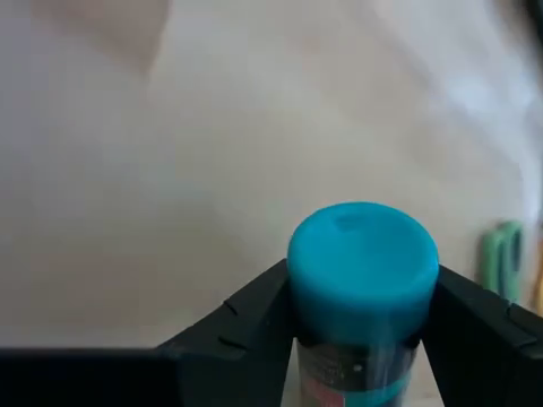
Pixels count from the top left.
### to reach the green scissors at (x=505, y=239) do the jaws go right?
Yes.

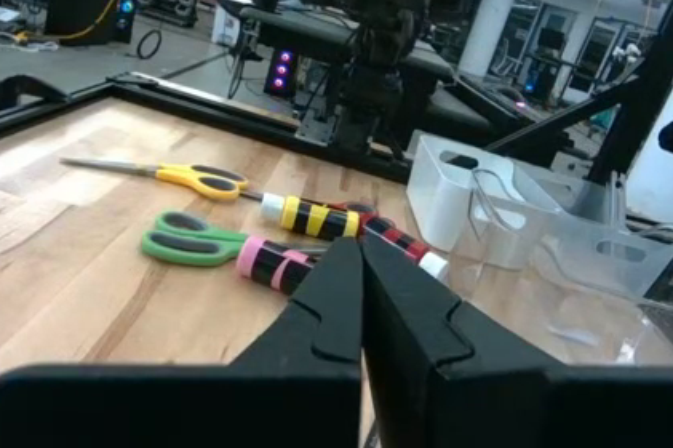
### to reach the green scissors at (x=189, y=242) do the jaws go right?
No.

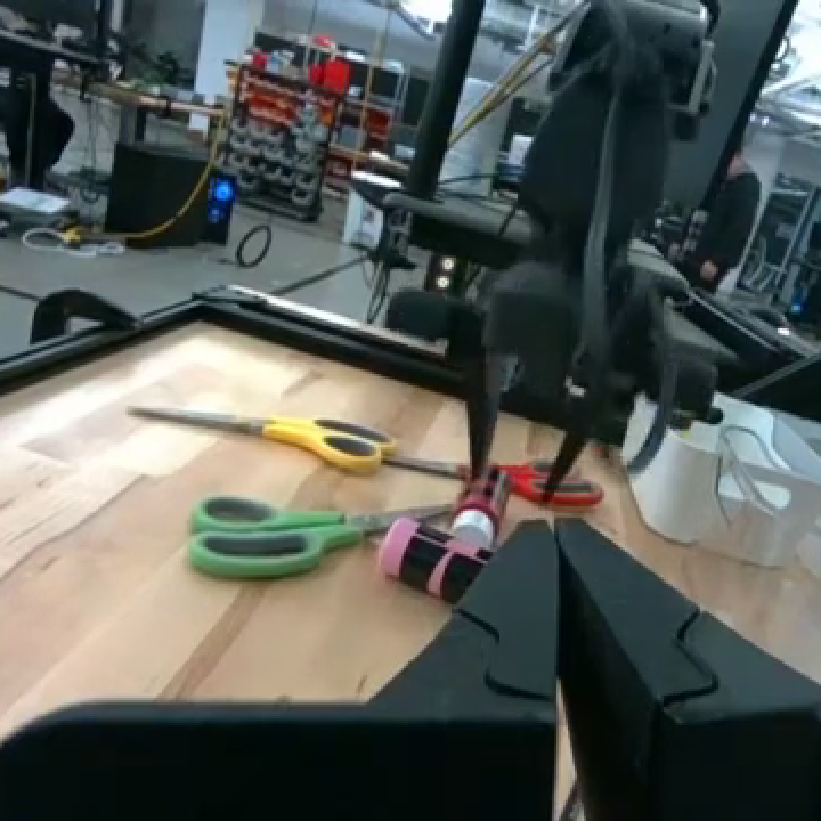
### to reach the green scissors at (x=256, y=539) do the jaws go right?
No.

